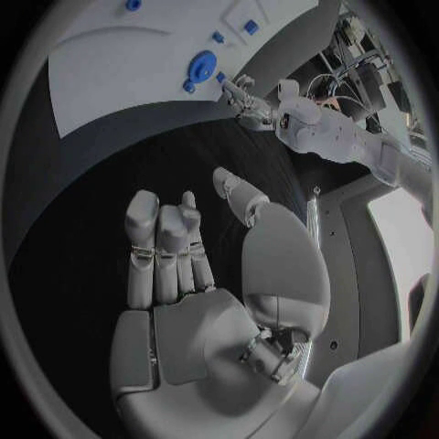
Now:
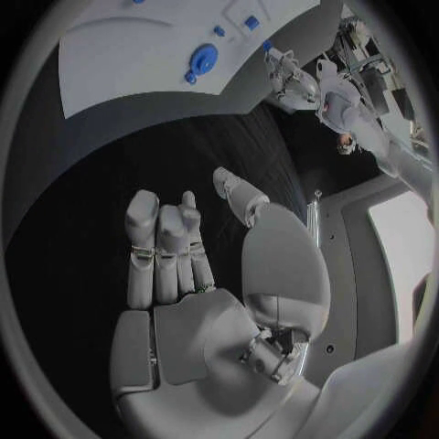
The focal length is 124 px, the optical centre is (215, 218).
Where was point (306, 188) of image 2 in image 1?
[305, 186]
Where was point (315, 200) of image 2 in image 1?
[314, 198]
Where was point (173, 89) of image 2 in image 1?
[172, 99]
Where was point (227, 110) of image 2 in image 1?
[226, 114]
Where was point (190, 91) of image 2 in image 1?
[189, 99]
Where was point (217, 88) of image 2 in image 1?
[216, 94]
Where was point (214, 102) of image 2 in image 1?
[213, 109]
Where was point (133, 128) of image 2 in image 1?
[132, 140]
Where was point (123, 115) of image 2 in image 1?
[122, 128]
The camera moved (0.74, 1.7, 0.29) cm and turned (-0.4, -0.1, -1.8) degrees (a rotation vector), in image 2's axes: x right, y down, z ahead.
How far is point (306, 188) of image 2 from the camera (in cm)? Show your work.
In image 1: (305, 186)
Lens distortion: too large to triangulate
Depth ≈ 257.4 cm
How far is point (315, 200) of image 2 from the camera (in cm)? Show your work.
In image 1: (314, 198)
Lens distortion: too large to triangulate
Depth ≈ 257.8 cm
